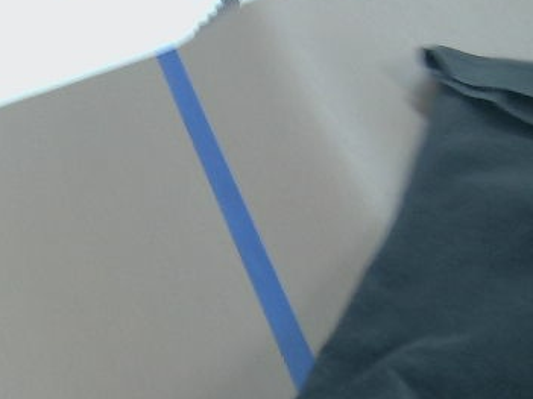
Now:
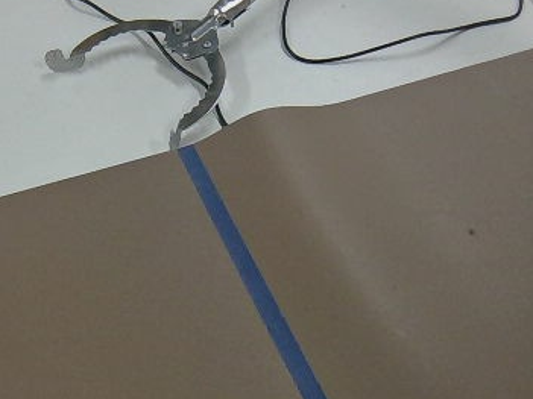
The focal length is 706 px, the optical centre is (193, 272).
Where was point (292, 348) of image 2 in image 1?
[272, 281]
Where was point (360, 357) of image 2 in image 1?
[358, 291]
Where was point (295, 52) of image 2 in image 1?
out of view
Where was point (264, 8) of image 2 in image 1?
out of view
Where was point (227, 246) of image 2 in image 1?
[203, 160]
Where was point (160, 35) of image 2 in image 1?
out of view
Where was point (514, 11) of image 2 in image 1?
out of view
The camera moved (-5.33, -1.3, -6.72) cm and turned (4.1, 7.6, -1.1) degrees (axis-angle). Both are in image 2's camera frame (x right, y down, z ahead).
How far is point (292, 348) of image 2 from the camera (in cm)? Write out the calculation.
Same point in image 1: (272, 281)
Lens distortion: small
Corrected for the turn = (272, 281) rotated by (-4.1, -7.6, 1.1) degrees = (177, 332)
Disparity in x = 177 − 292 = -115 px
Pixels from centre = 177 − 193 = -16 px
Depth = (focal length × move right − pixels from centre × move ahead) / disparity = (706 × (-5.33) − (-16) × (-6.72)) / (-115) = (-3762.98 − 107.52) / (-115) = -3870.5 / (-115) = 33.7 cm
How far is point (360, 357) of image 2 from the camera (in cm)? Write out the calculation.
Same point in image 1: (358, 291)
Lens distortion: small
Corrected for the turn = (358, 291) rotated by (-4.1, -7.6, 1.1) degrees = (261, 343)
Disparity in x = 261 − 360 = -99 px
Pixels from centre = 261 − 193 = 68 px
Depth = (focal length × move right − pixels from centre × move ahead) / disparity = (706 × (-5.33) − 68 × (-6.72)) / (-99) = (-3762.98 − (-456.96)) / (-99) = -3306.02 / (-99) = 33.4 cm
